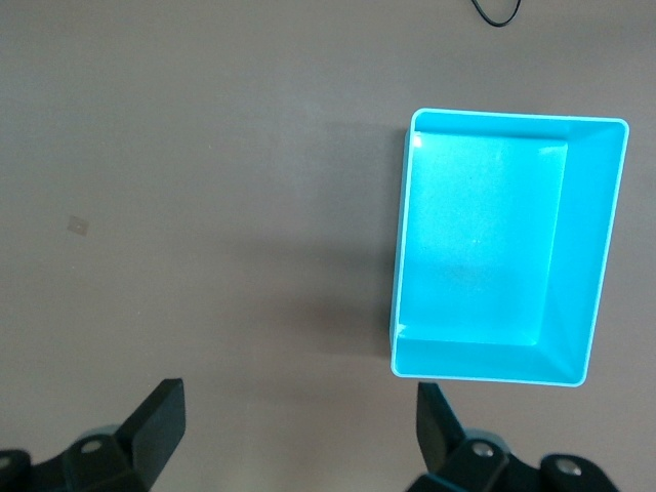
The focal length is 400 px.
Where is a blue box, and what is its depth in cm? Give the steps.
Pixel: (584, 256)
Edge pixels: (398, 239), (607, 256)
Apparent span = √((607 − 398)² + (256 − 239)²) = 210 px
True span ≈ 24.7 cm
Distance = focal length × true span / apparent span = 400 × 24.7 / 210 = 47.0 cm
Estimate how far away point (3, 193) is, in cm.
56.6
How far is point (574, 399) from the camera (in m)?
0.594
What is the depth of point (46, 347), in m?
0.604
